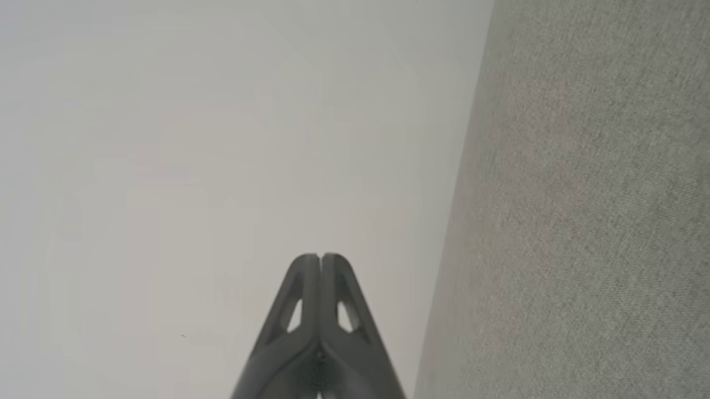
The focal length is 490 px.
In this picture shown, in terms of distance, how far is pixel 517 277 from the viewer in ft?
0.936

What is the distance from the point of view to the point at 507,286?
0.297 metres

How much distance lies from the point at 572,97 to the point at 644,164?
56 millimetres

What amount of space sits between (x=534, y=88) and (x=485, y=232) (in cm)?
10.9

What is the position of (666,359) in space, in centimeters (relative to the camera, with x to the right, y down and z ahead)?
(10.5, 5.4, 17.4)

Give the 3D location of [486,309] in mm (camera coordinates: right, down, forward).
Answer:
(86, 73, 335)

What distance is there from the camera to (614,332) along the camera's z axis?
0.200 meters

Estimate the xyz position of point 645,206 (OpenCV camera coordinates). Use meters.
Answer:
(0.103, 0.003, 0.182)

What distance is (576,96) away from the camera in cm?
22.4

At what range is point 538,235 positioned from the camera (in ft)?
0.854

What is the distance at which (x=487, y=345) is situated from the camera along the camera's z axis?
0.331 m

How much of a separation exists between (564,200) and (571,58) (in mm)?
65

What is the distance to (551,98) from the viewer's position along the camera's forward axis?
0.813 feet

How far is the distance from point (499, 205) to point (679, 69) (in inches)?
6.13

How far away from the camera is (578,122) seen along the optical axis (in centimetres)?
22.2

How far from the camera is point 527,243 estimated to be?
27.2 cm
